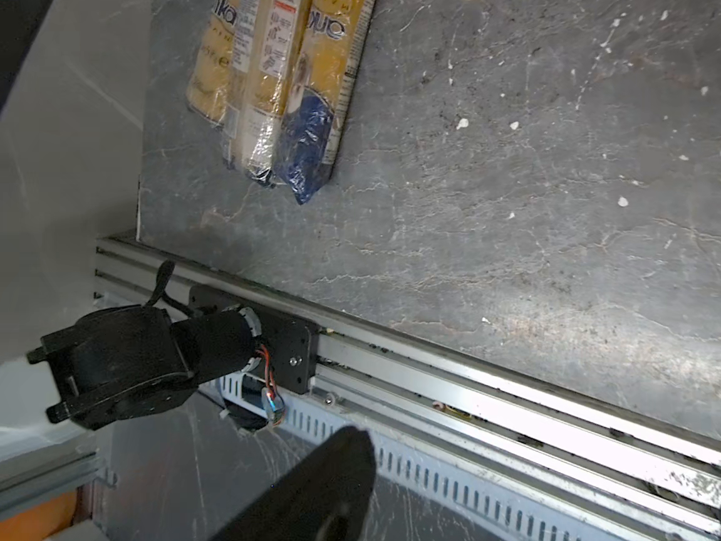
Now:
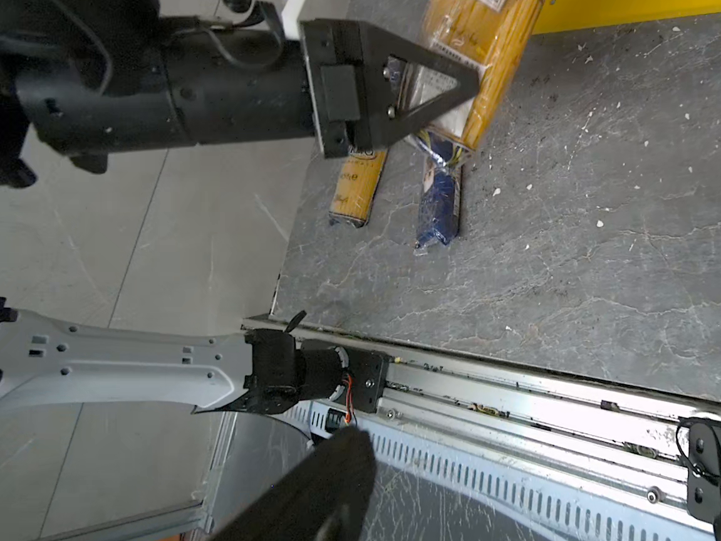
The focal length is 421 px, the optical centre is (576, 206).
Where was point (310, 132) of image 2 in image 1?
moved
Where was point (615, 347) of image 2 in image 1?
[635, 370]
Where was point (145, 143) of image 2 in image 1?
moved
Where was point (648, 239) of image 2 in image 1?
[693, 236]
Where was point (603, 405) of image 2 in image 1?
[614, 433]
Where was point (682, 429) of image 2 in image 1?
[718, 480]
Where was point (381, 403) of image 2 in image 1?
[314, 383]
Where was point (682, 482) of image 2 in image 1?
[713, 536]
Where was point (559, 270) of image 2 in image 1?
[560, 256]
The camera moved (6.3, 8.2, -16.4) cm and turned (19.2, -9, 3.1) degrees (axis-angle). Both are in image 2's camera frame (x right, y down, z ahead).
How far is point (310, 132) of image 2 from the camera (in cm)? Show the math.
Same point in image 1: it moved, so can't triangulate
Estimated depth ≈ 24.4 cm
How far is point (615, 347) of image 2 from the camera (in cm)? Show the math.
Same point in image 1: (635, 370)
Lens distortion: small, but non-square pixels can throw off triangulation
Estimated depth ≈ 42.5 cm
